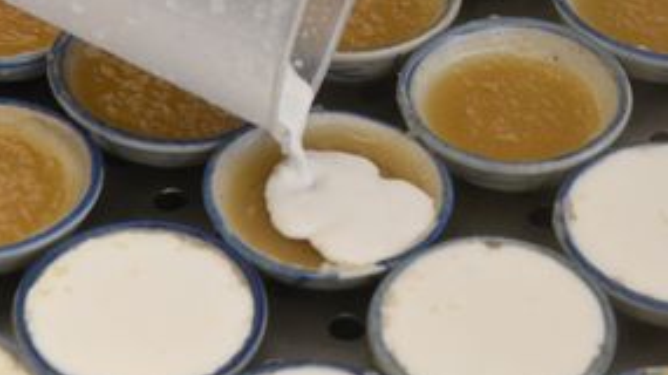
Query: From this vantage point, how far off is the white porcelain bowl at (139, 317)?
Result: Its depth is about 83.8 cm.
